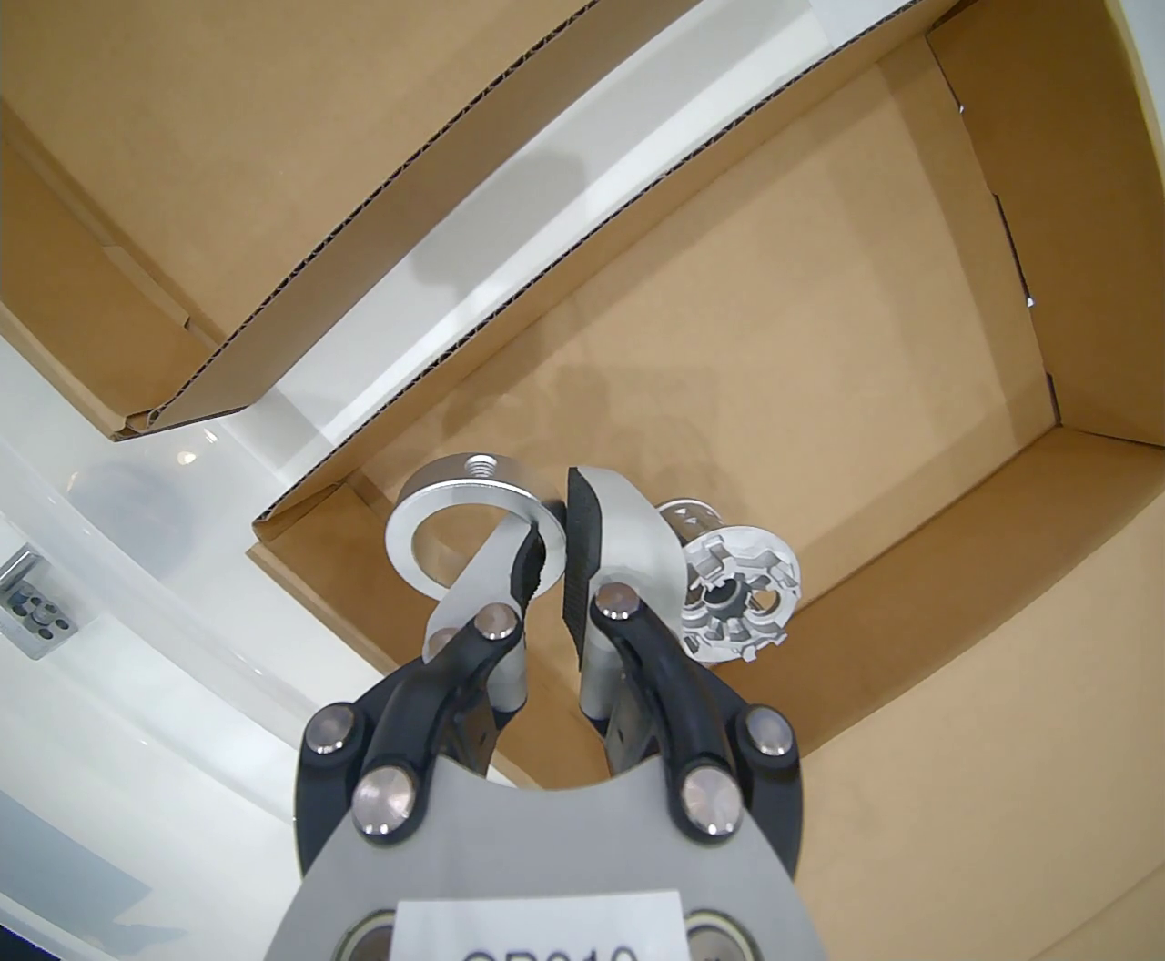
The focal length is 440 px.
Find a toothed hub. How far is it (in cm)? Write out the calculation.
Pixel: (738, 591)
Edge pixels: (725, 524), (751, 661)
Size in the image = √((751 - 725)² + (661 - 524)²) = 139 px
Physical size ≈ 5.8 cm
Depth = focal length × physical size / size in the image = 440 × 5.8 / 139 = 18.4 cm
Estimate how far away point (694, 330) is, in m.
0.189
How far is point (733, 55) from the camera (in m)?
0.158
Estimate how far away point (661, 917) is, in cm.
4.8
